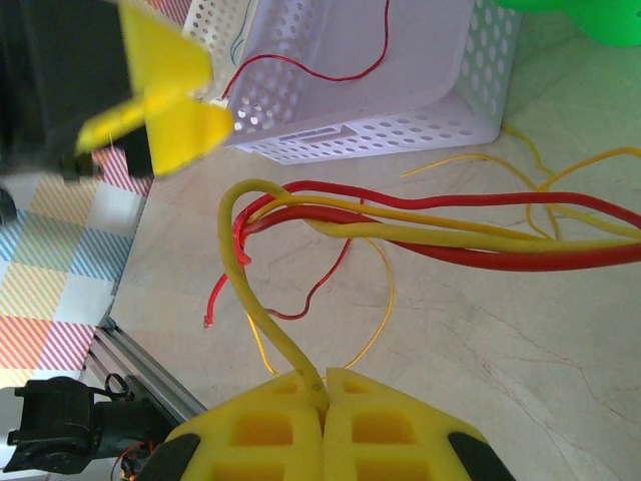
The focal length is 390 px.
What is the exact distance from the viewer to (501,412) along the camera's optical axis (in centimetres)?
22.4

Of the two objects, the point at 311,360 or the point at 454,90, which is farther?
the point at 311,360

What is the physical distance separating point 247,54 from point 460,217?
27.3 cm

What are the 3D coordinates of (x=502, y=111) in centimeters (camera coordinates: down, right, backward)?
(-8.9, 12.7, -26.6)

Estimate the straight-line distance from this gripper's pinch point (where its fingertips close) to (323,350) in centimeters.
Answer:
24.4

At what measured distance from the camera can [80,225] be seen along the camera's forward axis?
701 millimetres

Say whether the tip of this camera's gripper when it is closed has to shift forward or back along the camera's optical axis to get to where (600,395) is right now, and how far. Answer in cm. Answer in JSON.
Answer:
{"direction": "forward", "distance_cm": 10.2}

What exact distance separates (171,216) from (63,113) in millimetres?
509

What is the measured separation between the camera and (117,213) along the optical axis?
29.18 inches

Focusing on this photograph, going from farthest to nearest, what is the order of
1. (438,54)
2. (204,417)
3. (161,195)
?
(161,195) > (438,54) > (204,417)

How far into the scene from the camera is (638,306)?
0.194 metres

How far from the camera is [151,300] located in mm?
597

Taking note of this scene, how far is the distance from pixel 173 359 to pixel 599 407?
45.2 cm

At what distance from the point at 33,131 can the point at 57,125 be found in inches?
0.53

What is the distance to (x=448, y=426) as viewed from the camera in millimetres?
65

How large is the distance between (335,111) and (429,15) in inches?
4.66

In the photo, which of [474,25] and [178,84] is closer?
[178,84]

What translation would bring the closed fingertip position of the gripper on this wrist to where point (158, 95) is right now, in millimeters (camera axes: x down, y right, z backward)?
(-90, -61, -55)

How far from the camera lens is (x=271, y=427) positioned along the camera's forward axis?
7.2cm

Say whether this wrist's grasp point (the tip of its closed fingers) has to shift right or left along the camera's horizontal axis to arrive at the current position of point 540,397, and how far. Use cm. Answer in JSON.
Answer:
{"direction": "right", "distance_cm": 12.1}

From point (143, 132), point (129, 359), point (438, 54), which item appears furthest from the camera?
point (129, 359)

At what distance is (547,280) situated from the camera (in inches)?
8.88

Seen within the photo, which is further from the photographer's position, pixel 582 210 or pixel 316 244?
pixel 316 244

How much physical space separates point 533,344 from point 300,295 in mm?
200

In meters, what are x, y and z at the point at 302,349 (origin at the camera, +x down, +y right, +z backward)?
(0.095, -0.011, -0.347)

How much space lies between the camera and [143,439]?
46.0 centimetres

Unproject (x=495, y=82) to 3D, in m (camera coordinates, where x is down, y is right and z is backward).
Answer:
(-0.103, 0.116, -0.253)
